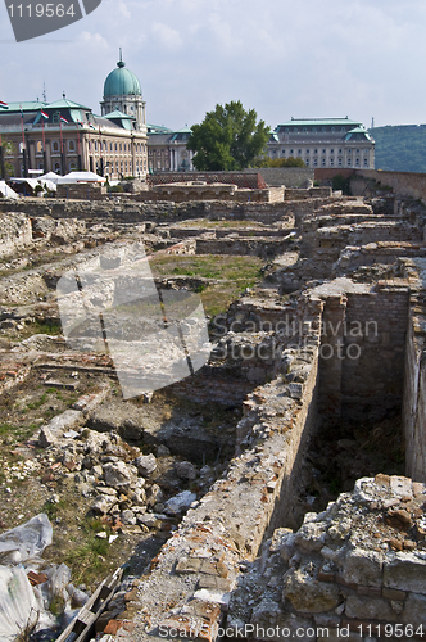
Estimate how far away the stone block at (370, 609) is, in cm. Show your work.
Endpoints: (345, 610), (396, 615)
Physical size: about 26.9 cm
Size in the image = sqrt((396 - 345)^2 + (615 - 610)^2) = 51 px
Focal length: about 530 px
Distance = focal length * physical size / size in the image = 530 * 26.9 / 51 = 279.5 cm
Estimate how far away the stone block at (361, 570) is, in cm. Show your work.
Endpoints: (342, 567), (382, 567)
Physical size: about 20.8 cm
Size in the image = 382 - 342 = 40 px
Distance = focal length * physical size / size in the image = 530 * 20.8 / 40 = 275.6 cm
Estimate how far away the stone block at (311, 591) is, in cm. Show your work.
Endpoints: (284, 580), (339, 603)
Physical size: about 32.2 cm
Size in the image = sqrt((339 - 284)^2 + (603 - 580)^2) = 60 px
Distance = focal length * physical size / size in the image = 530 * 32.2 / 60 = 284.4 cm
